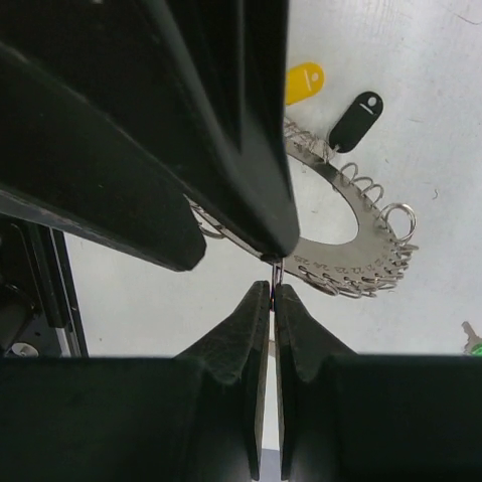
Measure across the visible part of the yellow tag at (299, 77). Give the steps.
Real size ≈ 2.2 cm
Edges: (295, 66), (308, 97)
Apparent size = √((308 - 295)² + (97 - 66)²) = 34 px
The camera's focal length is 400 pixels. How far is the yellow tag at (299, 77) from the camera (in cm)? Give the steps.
Distance = focal length × real size / apparent size = 400 × 2.2 / 34 = 25.9 cm
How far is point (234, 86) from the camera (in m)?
0.07
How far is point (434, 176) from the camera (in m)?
0.31
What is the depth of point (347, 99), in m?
0.28
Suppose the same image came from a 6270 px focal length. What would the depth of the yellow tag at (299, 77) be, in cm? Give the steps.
Distance = focal length × real size / apparent size = 6270 × 2.2 / 34 = 405.7 cm
